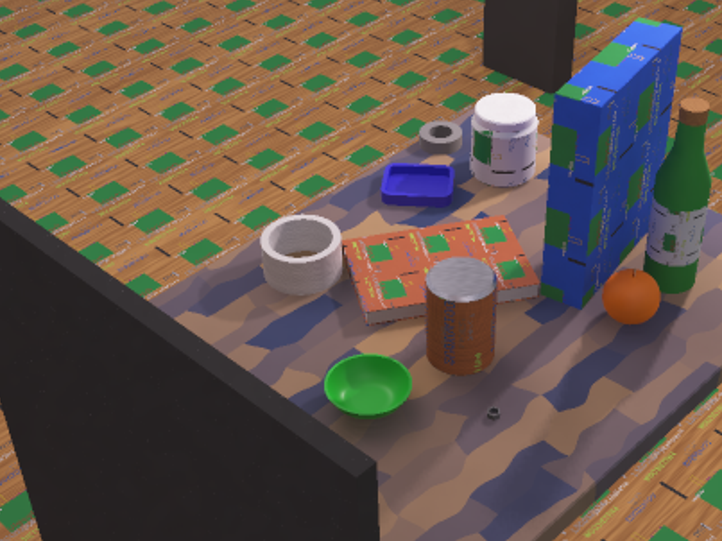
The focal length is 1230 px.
How much distance separates the camera from the bowl at [368, 386]? Round it.
~1.3 meters
What's the depth to the can at [461, 316]? Round it.
~1.3 meters
How much distance separates the camera from the book at [412, 251]? Round it.
~1.4 meters
